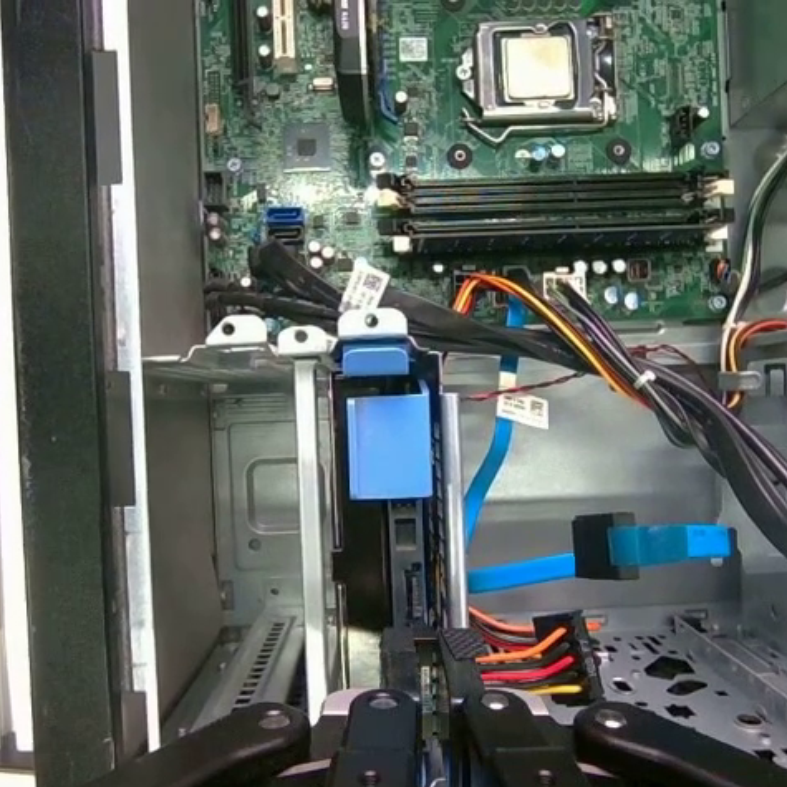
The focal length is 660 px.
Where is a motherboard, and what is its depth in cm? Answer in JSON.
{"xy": [431, 141], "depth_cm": 30.7}
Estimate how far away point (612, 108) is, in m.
0.31
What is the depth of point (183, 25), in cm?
28.9
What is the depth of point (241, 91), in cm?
30.6
